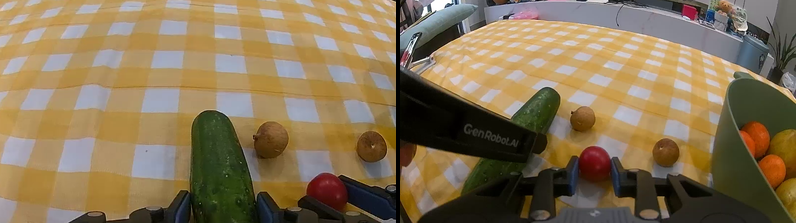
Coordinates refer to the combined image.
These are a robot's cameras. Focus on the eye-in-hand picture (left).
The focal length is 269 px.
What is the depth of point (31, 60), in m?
0.236
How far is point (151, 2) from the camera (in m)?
0.317
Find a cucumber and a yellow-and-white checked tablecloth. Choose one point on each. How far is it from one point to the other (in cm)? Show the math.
Cucumber: at (221, 193), depth ≈ 14.1 cm
Yellow-and-white checked tablecloth: at (160, 63), depth ≈ 24.9 cm
Gap in the image plane ≈ 11.7 cm
Depth gap = 24.9 - 14.1 = 10.8 cm
Total distance = sqrt(gap in the image plane^2 + depth gap^2) = sqrt(11.7^2 + 10.8^2) = 15.9 cm
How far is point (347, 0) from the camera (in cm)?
41.4
